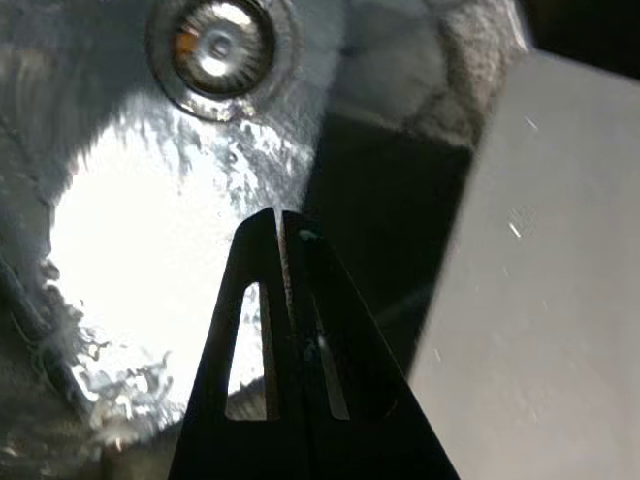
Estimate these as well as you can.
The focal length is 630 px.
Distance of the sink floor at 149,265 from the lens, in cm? The camera is 49.1 cm from the sink floor at 149,265.
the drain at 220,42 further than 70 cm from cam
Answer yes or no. No
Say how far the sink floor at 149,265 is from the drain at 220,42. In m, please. That's roughly 0.183 m.
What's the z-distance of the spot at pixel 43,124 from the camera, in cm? 44.8 cm.
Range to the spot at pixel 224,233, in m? About 0.508 m.
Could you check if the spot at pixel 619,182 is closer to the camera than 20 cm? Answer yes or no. No
